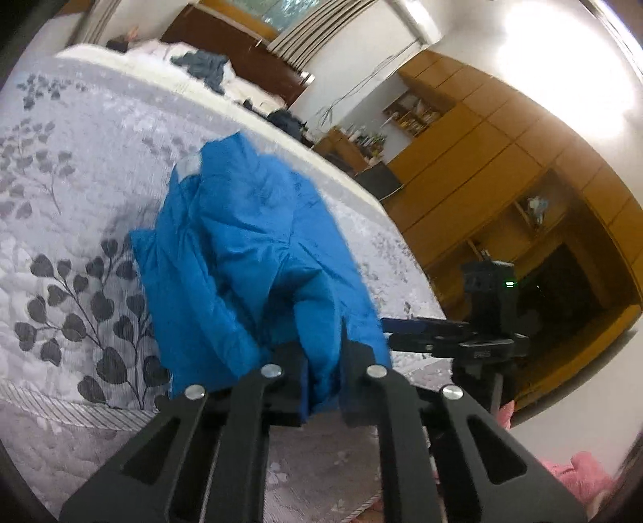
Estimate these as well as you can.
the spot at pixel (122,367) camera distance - 13.0 centimetres
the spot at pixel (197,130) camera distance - 38.8 centimetres
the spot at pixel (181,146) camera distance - 32.8 centimetres
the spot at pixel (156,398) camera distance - 13.9 centimetres
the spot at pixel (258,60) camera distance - 189.6 centimetres
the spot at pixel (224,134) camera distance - 46.0 centimetres
